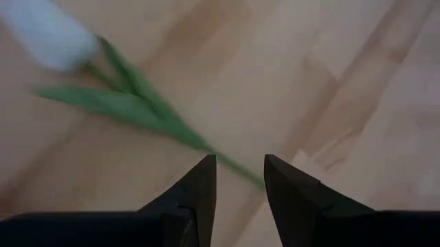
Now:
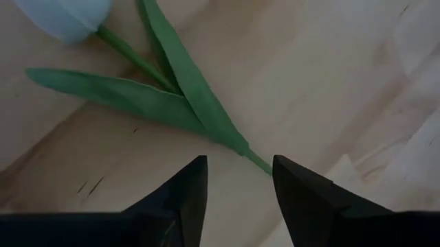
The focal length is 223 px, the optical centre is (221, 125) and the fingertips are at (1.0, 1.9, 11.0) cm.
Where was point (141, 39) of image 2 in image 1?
[111, 73]
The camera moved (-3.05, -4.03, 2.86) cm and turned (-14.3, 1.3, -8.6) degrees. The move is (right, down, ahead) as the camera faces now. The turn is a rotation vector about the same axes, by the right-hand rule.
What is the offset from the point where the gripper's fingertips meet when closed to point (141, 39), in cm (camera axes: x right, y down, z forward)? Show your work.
Match in image 1: (111, 73)
Lens distortion: small
With the camera's turn undone = (111, 73) rotated by (14.3, -1.3, 8.6) degrees = (107, -11)
Parallax in y = -11 - 39 = -50 px
Pixels from centre = -11 - 125 = -136 px
Depth = (focal length * move down - pixels from centre * move ahead) / parallax = (223 * (-4.03) - (-136) * 2.86) / (-50) = (-898.69 - (-388.96)) / (-50) = -509.73 / (-50) = 10.2 cm
Right of the camera = (x - centre x) * depth / focal length = (141 - 221) * 10.2 / 223 = -3.7 cm
Down from the camera = (y - centre y) * depth / focal length = (39 - 125) * 10.2 / 223 = -3.9 cm
From the fingertips = (right, down, depth) - fingertips = (-3.7, -3.9, 10.2) - (1.0, 1.9, 11.0) = (-4.7, -5.8, -0.8) cm
Between the fingers? no
